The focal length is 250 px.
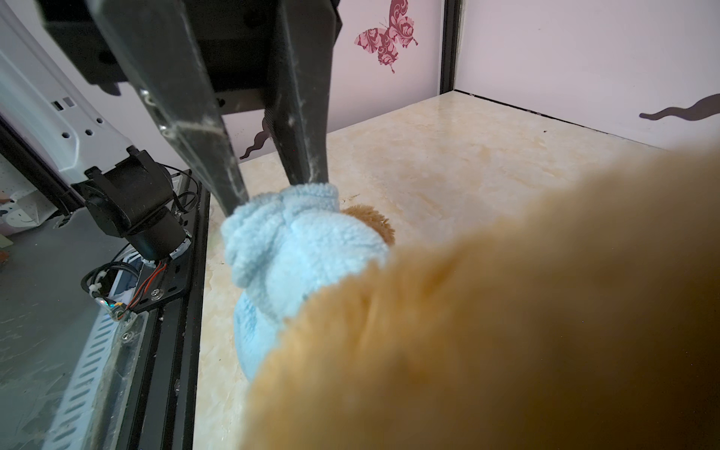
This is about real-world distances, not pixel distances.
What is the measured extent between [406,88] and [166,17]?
782mm

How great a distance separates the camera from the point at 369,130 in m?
0.630

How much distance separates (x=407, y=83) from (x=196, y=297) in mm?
730

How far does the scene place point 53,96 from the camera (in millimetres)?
251

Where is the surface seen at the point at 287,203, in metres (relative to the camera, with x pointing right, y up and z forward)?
(-0.021, 0.003, 0.086)

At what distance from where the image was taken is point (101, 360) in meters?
0.279

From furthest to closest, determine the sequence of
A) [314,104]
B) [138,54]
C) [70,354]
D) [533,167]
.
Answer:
[533,167], [70,354], [314,104], [138,54]

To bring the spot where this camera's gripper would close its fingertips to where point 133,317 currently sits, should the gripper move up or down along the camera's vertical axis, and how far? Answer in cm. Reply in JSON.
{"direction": "down", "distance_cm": 6.9}

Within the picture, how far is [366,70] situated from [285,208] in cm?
71.1

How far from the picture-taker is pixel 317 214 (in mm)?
83

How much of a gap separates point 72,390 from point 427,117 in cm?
72.7

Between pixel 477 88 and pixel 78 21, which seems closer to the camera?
pixel 78 21

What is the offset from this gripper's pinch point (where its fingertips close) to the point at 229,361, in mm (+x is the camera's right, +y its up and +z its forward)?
(-122, -92, 165)

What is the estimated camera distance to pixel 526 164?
42.3cm

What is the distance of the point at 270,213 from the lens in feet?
0.269

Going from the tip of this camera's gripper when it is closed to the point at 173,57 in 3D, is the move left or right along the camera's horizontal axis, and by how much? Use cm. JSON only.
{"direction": "left", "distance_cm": 5.1}

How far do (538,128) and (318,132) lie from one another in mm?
581

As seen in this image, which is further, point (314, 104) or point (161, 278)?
point (161, 278)

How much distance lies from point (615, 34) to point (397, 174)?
1.426ft

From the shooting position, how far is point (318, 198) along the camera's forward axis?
0.309 feet

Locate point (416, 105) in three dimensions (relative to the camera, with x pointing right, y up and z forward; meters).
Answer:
(0.188, 0.280, 0.704)

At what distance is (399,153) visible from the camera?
524 millimetres

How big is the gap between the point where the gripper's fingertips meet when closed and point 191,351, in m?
0.263

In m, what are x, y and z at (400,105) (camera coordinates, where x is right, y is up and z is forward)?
(0.157, 0.312, 0.780)

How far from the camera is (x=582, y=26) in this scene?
0.471 metres

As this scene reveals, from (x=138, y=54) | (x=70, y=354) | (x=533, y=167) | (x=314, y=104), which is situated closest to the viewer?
(x=138, y=54)

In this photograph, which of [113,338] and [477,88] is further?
[477,88]
